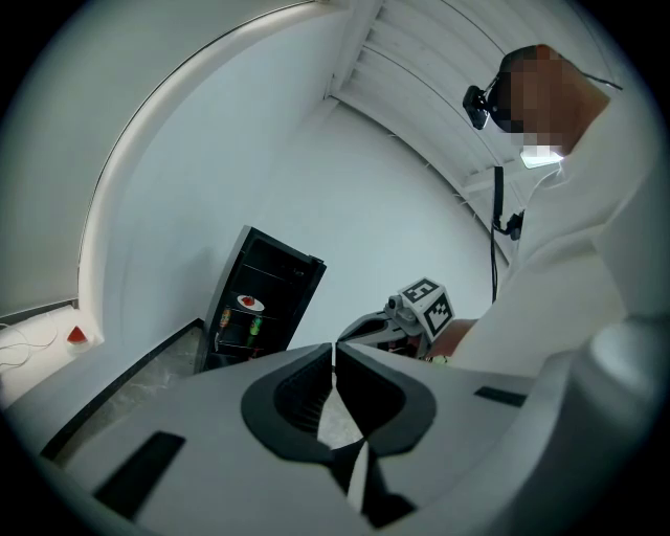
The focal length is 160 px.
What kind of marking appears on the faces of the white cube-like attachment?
Black-and-white square fiducial patterns.
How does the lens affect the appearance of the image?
The image has strong fisheye distortion with darkened corners.
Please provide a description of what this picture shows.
A wide-angle view from a gripper shows a person in white with a blurred face and head-mounted gear, another gripper bearing black-and-white markers, and a dark open cabinet with items on its shelves in a white-walled room.
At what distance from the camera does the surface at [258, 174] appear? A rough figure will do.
114 centimeters, roughly.
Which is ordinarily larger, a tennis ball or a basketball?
A basketball is ordinarily larger than a tennis ball.
